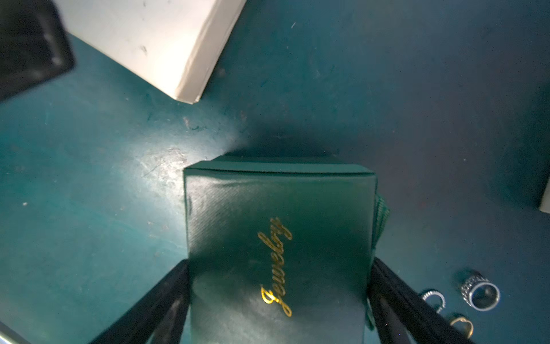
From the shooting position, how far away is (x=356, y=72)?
13.0 cm

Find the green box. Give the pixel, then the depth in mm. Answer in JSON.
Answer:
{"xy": [267, 193], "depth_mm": 85}

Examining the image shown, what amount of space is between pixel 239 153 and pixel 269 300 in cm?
8.5

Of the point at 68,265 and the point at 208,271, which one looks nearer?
the point at 208,271

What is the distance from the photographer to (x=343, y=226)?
0.284 feet

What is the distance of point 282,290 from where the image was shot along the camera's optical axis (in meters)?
0.091

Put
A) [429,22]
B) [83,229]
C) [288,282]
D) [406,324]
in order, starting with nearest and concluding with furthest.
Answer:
[406,324] → [288,282] → [429,22] → [83,229]

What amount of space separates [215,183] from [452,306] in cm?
20.2

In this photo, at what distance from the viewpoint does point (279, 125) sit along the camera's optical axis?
0.442 feet

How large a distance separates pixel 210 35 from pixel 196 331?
13.6cm

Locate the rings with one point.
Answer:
[471,284]

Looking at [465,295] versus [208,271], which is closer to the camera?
[208,271]

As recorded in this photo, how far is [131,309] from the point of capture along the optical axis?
6.5 cm

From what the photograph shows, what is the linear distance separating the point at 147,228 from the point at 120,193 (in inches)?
1.22

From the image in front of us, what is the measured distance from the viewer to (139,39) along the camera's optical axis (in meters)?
0.095

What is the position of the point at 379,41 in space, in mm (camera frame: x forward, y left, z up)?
(127, -70, 77)

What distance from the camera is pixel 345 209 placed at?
0.086 m

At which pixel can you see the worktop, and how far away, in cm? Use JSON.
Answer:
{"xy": [89, 193], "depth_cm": 14.2}

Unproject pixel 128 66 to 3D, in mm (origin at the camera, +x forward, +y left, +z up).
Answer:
(97, 73, 47)

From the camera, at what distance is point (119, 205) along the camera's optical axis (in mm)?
143
